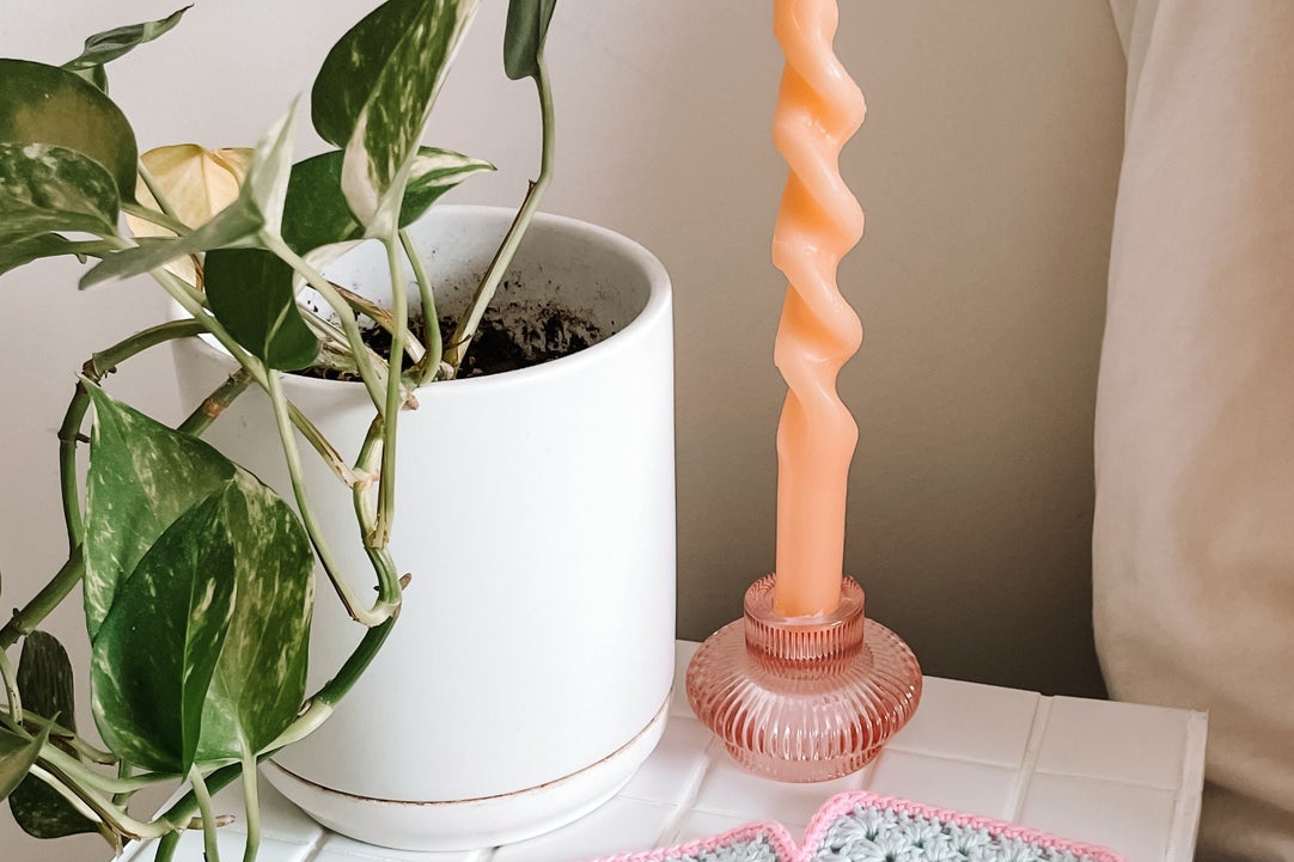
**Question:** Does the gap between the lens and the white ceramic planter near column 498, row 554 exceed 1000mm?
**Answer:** no

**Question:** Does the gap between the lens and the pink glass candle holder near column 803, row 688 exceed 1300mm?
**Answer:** no

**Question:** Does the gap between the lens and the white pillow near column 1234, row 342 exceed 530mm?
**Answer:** yes

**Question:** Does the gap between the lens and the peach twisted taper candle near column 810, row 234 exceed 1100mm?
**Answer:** no

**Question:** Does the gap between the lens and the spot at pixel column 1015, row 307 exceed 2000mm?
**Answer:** no

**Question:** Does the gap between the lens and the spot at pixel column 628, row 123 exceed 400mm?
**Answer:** yes

